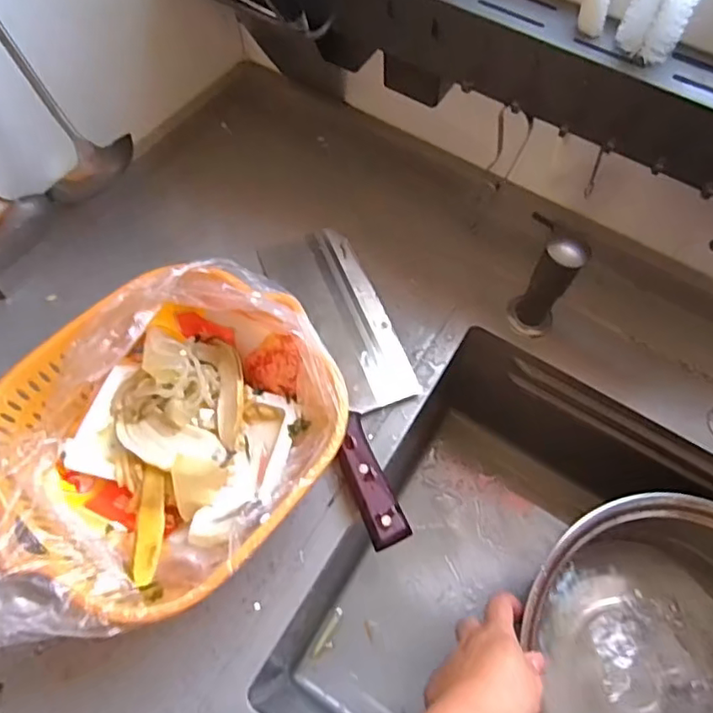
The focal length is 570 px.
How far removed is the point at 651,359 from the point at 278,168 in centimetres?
46.9

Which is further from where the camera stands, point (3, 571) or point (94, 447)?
point (94, 447)

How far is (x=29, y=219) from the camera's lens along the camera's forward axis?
53.7 cm

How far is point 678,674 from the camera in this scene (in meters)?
0.59

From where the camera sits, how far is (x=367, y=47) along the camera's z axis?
1.618 ft

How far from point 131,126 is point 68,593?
38.7cm

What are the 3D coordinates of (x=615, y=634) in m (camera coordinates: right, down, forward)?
(0.267, 0.277, 0.607)

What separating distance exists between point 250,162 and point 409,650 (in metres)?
0.57

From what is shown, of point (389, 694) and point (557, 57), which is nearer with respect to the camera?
point (557, 57)

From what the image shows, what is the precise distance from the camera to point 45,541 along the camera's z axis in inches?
15.50

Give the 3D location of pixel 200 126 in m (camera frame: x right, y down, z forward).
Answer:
(-0.183, -0.276, 0.662)

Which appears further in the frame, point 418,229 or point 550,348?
point 418,229

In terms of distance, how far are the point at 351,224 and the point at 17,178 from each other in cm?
34.1

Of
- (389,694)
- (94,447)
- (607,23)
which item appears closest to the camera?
(607,23)

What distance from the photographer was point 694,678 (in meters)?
0.59

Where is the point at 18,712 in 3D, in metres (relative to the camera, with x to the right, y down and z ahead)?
(-0.226, 0.235, 0.433)

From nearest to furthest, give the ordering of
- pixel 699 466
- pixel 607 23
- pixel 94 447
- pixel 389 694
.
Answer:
pixel 607 23
pixel 94 447
pixel 699 466
pixel 389 694

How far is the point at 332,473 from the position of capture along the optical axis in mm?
500

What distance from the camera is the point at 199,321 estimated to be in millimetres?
517

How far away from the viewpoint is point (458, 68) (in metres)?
0.45

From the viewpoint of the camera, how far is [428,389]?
0.53 meters

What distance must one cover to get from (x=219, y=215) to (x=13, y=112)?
24.0 centimetres

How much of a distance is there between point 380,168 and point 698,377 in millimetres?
408
